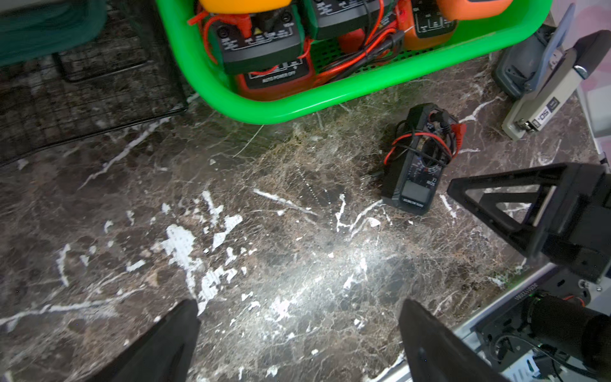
* **forward gap from the gripper tips along the gripper's pointing direction to the dark multimeter near (x=421, y=17):** 26 centimetres
* **gripper-frame offset to the black meter near (x=427, y=144):** 15 centimetres right, 2 centimetres up, 18 centimetres forward
* **gripper move toward the green basket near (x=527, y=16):** 23 centimetres right, 14 centimetres up, 21 centimetres forward
